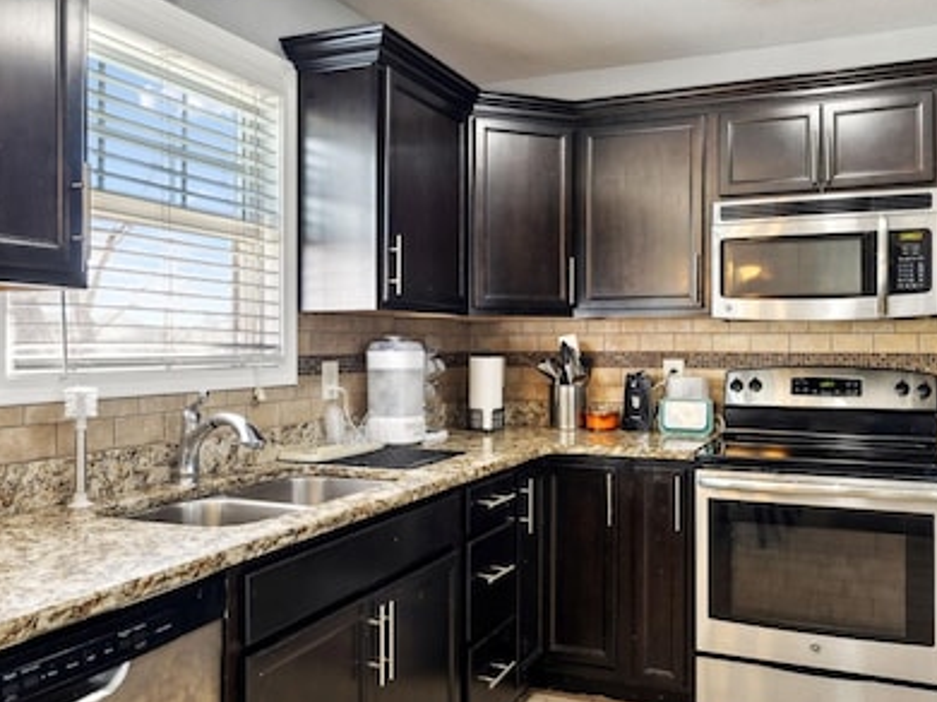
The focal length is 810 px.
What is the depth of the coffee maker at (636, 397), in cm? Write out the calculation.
Edges: (639, 370), (638, 431)
Physical span ≈ 26.1 cm
Span in the image = √((639 - 638)² + (431 - 370)²) = 61 px
Depth = focal length × physical span / span in the image = 810 × 26.1 / 61 = 346.6 cm
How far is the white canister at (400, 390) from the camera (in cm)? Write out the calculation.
Edges: (396, 336), (396, 444)
Physical span ≈ 40.0 cm
Span in the image = 444 - 336 = 108 px
Depth = focal length × physical span / span in the image = 810 × 40.0 / 108 = 300.0 cm
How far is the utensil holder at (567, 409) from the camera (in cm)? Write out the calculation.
Edges: (567, 383), (567, 431)
Physical span ≈ 20.8 cm
Span in the image = 431 - 383 = 48 px
Depth = focal length × physical span / span in the image = 810 × 20.8 / 48 = 351.0 cm
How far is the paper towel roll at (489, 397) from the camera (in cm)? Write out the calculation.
Edges: (487, 354), (485, 432)
Physical span ≈ 32.8 cm
Span in the image = √((487 - 485)² + (432 - 354)²) = 78 px
Depth = focal length × physical span / span in the image = 810 × 32.8 / 78 = 340.6 cm
